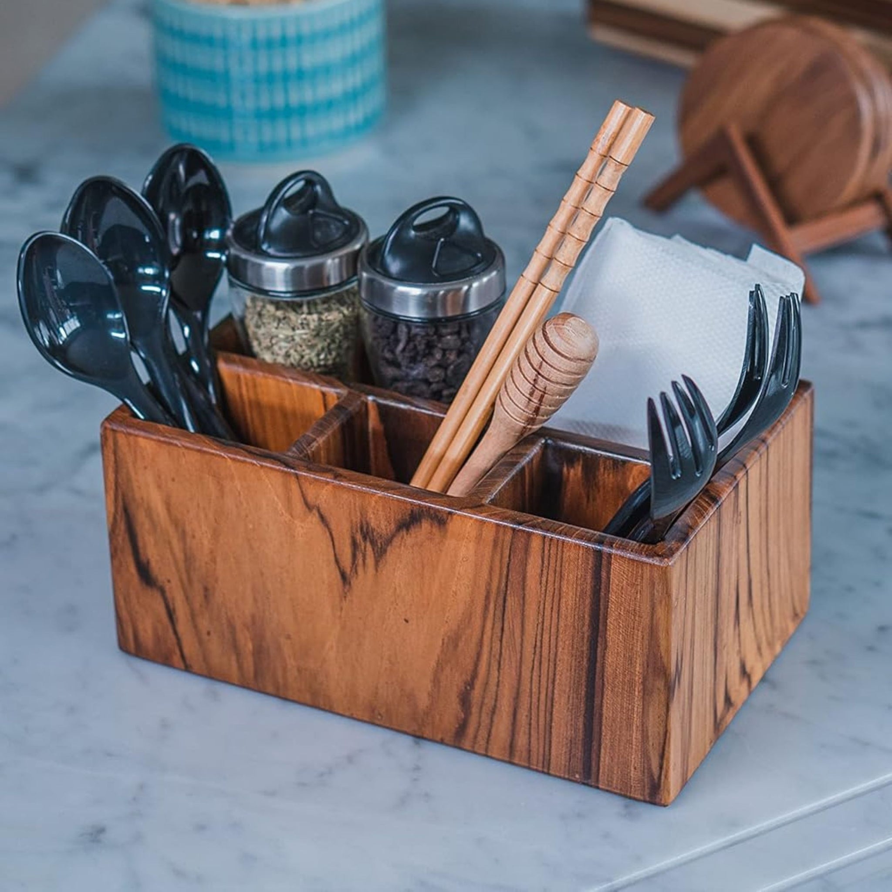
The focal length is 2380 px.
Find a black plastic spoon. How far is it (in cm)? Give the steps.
Position in the image: (140, 289)
Edge pixels: (94, 178), (204, 432)
Span in pixels = √((204 - 94)² + (432 - 178)²) = 277 px
Physical span ≈ 10.5 cm
Distance = focal length · physical span / span in pixels = 2380 · 10.5 / 277 = 90.2 cm
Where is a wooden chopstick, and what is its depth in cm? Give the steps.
Position in the image: (522, 292)
Edge pixels: (417, 484), (623, 104)
Span in pixels = √((623 - 417)² + (484 - 104)²) = 432 px
Physical span ≈ 15.5 cm
Distance = focal length · physical span / span in pixels = 2380 · 15.5 / 432 = 85.4 cm
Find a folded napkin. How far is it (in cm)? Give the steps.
Position in the image: (662, 323)
Edge pixels: (549, 424), (758, 246)
Span in pixels = √((758 - 549)² + (424 - 246)²) = 275 px
Physical span ≈ 10.4 cm
Distance = focal length · physical span / span in pixels = 2380 · 10.4 / 275 = 90.0 cm
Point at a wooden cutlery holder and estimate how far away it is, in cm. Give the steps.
Position in the image: (455, 578)
Edge pixels: (113, 519), (787, 637)
Span in pixels = √((787 - 113)² + (637 - 519)²) = 684 px
Physical span ≈ 24.6 cm
Distance = focal length · physical span / span in pixels = 2380 · 24.6 / 684 = 85.6 cm
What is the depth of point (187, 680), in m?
0.91
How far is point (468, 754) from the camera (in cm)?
87.1
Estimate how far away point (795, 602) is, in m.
0.93
